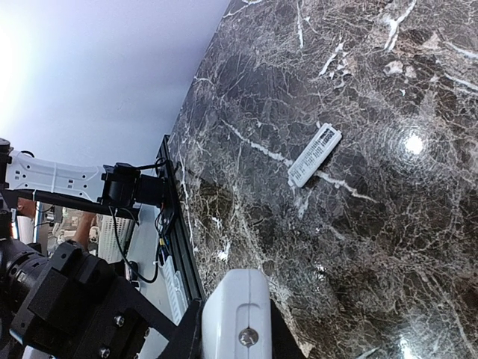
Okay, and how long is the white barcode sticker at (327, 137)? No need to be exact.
2 inches.
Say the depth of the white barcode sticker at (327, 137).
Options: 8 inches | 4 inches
8 inches
